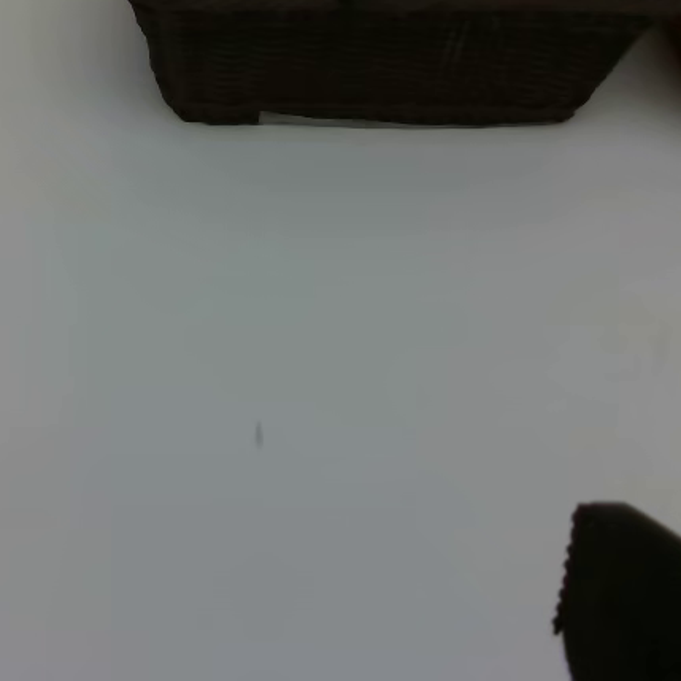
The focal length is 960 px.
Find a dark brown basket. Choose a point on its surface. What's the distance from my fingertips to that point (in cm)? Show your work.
Where the fingertips would meet: pixel (246, 539), depth ≈ 12.4 cm
Dark brown basket: pixel (423, 50), depth ≈ 46.6 cm
Forward = object depth - fingertip depth = 46.6 - 12.4 = 34.2 cm
Right of the fingertips ≈ 9.4 cm
Down from the fingertips ≈ -15.3 cm
Distance = √(forward² + right² + down²) = √(34.2² + 9.4² + (-15.3)²) = 38.6 cm
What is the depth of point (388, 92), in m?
0.494
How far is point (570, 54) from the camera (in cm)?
47.2
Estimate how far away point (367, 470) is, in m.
0.395
